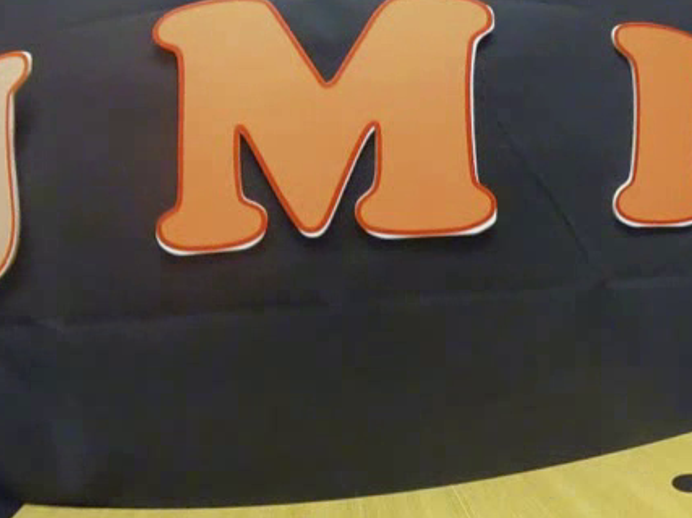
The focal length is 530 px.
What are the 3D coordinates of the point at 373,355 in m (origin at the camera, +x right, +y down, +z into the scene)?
(0.032, 0.131, 0.614)

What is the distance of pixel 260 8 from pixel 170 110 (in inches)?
6.36

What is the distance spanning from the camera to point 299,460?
0.64 metres

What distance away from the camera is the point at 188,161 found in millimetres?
555

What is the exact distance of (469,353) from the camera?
615 mm

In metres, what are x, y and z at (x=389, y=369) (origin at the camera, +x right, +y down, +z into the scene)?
(0.051, 0.153, 0.618)

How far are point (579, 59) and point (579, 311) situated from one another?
36.6cm

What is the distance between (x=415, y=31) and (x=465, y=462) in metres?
0.63

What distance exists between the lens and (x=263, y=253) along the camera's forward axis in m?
0.58

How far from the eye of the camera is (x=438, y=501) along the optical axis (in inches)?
25.62

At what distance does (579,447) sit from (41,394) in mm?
773

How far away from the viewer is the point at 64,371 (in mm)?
604

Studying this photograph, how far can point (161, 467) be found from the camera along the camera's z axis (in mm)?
635

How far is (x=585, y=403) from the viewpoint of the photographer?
630 millimetres

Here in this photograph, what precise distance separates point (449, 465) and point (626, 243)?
41.6 cm

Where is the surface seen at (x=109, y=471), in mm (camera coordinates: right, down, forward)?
(-357, 327, 636)

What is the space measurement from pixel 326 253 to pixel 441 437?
31.6 centimetres

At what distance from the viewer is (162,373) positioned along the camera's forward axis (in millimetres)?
609
